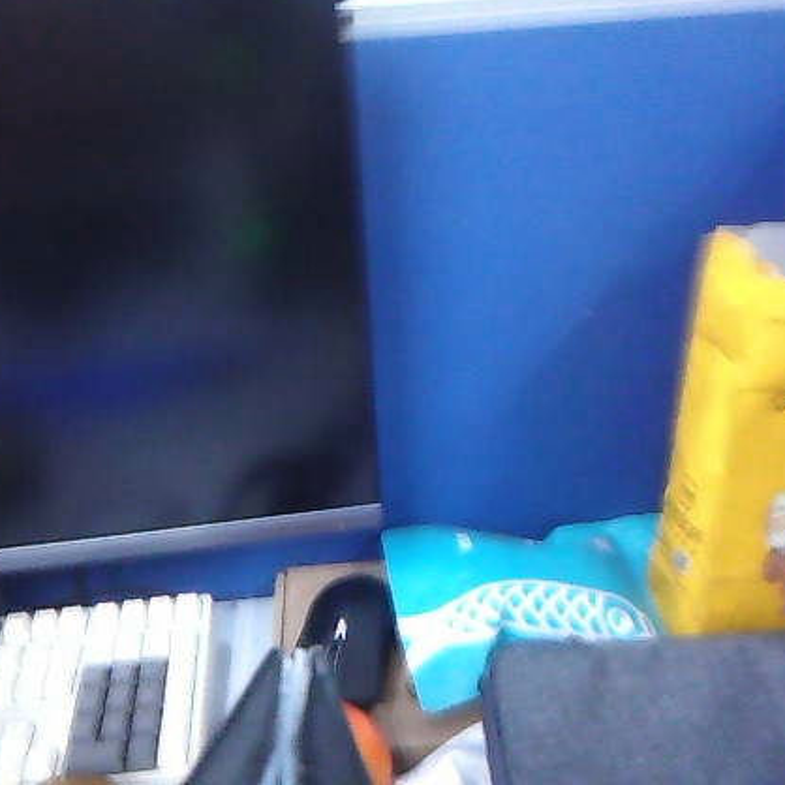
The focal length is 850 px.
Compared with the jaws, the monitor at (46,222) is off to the left.
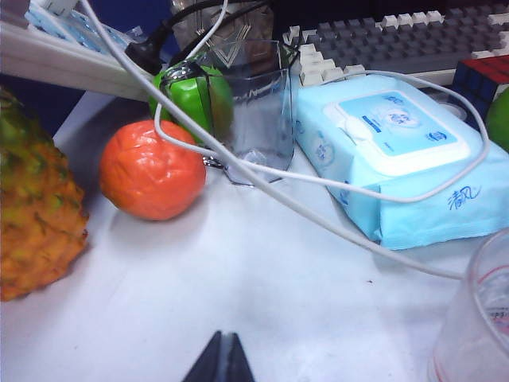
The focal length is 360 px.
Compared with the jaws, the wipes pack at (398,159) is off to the right.
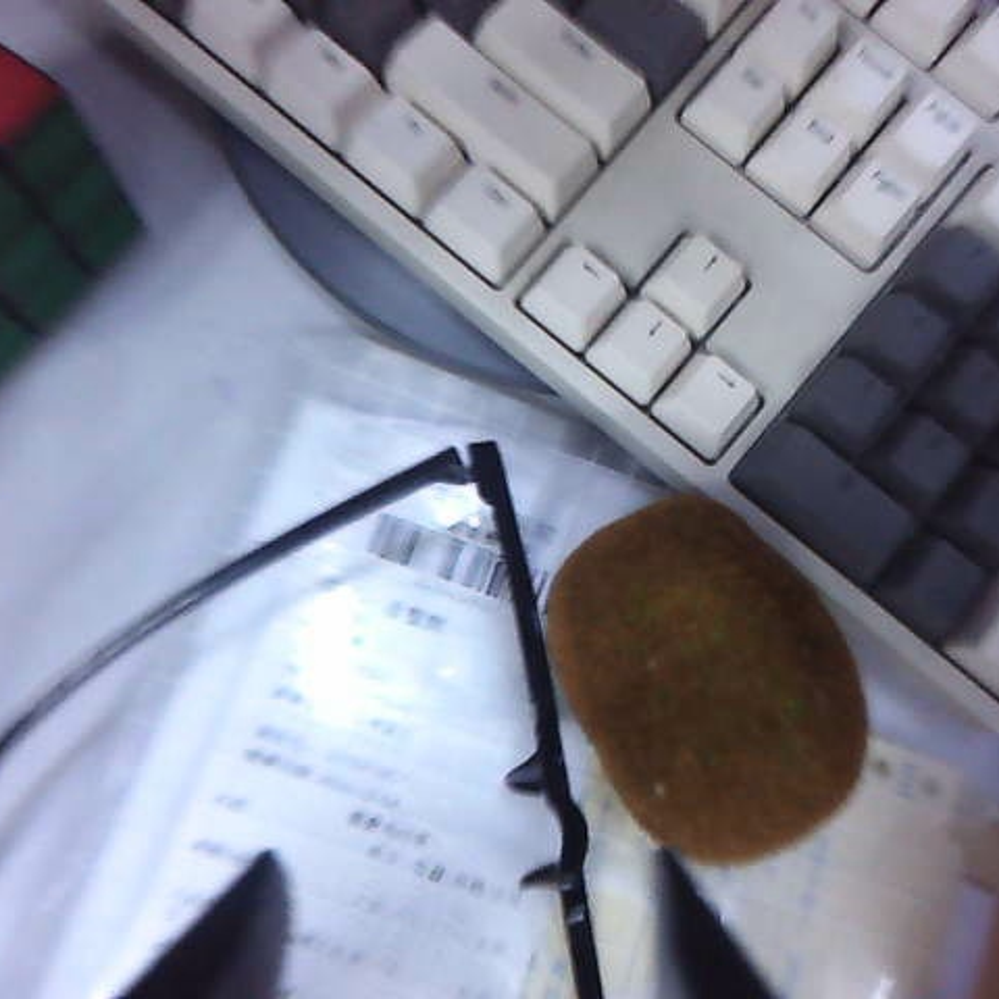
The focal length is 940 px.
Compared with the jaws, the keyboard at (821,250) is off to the right.
